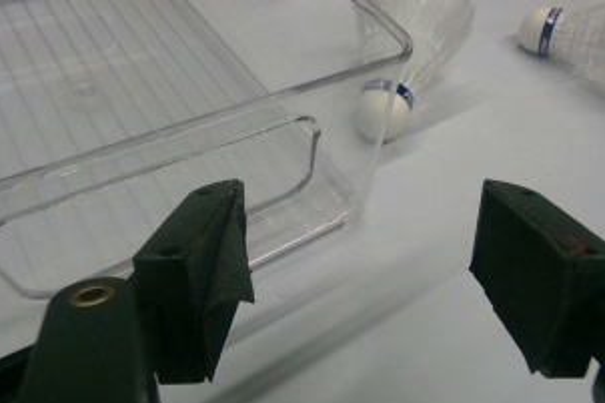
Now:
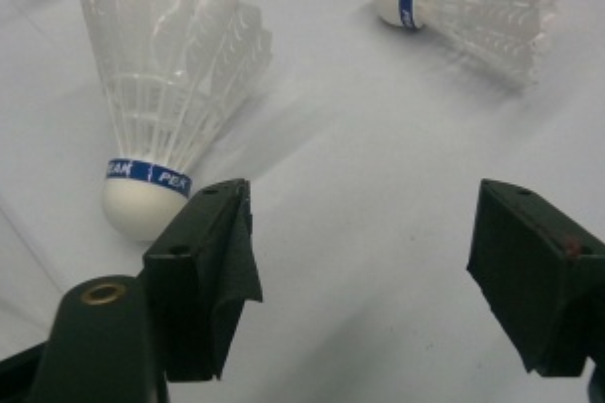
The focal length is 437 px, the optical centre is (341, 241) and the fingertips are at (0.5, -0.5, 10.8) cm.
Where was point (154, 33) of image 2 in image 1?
[422, 5]
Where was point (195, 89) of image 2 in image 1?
[433, 47]
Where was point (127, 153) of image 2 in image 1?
[383, 76]
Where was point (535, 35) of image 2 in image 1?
out of view
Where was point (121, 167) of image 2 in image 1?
[378, 83]
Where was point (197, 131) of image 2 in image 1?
[426, 72]
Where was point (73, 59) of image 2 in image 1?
[308, 34]
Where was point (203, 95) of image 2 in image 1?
[435, 51]
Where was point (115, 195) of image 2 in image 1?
[368, 102]
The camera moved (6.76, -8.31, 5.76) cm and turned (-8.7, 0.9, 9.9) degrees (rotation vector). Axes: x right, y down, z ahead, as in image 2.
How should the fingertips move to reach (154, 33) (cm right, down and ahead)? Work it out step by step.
In image 1: (422, 5)
Lens distortion: small
With the camera's turn undone = (422, 5) rotated by (8.7, -0.9, -9.9) degrees = (371, -100)
Shift in x = 371 - 154 = 217 px
Pixels from centre = 371 - 341 = 30 px
Depth = (focal length · move right - pixels from centre · move ahead) / shift = (437 · 6.76 - 30 · 5.76) / 217 = (2954.12 - 172.8) / 217 = 2781.32 / 217 = 12.8 cm
Right of the camera = (x - centre x) · depth / focal length = (154 - 341) · 12.8 / 437 = -5.5 cm
Down from the camera = (y - centre y) · depth / focal length = (33 - 241) · 12.8 / 437 = -6.1 cm
From the fingertips = (right, down, depth) - fingertips = (-5.5, -6.1, 12.8) - (0.5, -0.5, 10.8) = (-6.0, -5.6, 2.0) cm
Is that point where the fingertips would close? no
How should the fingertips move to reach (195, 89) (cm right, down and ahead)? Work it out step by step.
In image 1: (433, 47)
Lens distortion: small
With the camera's turn undone = (433, 47) rotated by (8.7, -0.9, -9.9) degrees = (390, -52)
Shift in x = 390 - 195 = 195 px
Pixels from centre = 390 - 341 = 49 px
Depth = (focal length · move right - pixels from centre · move ahead) / shift = (437 · 6.76 - 49 · 5.76) / 195 = (2954.12 - 282.24) / 195 = 2671.88 / 195 = 13.7 cm
Right of the camera = (x - centre x) · depth / focal length = (195 - 341) · 13.7 / 437 = -4.6 cm
Down from the camera = (y - centre y) · depth / focal length = (89 - 241) · 13.7 / 437 = -4.8 cm
From the fingertips = (right, down, depth) - fingertips = (-4.6, -4.8, 13.7) - (0.5, -0.5, 10.8) = (-5.1, -4.3, 2.9) cm
Is that point where the fingertips would close? no
